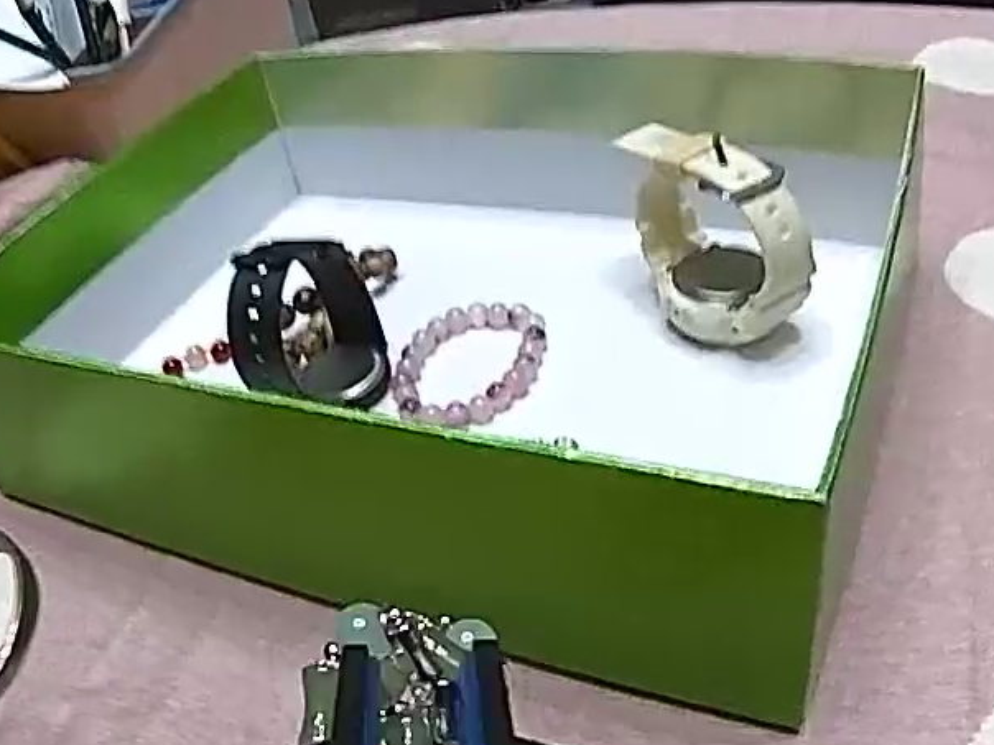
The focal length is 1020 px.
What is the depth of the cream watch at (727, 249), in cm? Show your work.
Actual size ≈ 6.6 cm
Edge pixels: (699, 134), (751, 343)
Size in pixels = √((751 − 699)² + (343 − 134)²) = 215 px
Distance = focal length × actual size / size in pixels = 1020 × 6.6 / 215 = 31.3 cm
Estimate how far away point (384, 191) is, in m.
0.43
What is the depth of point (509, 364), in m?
0.33
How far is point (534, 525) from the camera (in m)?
0.20
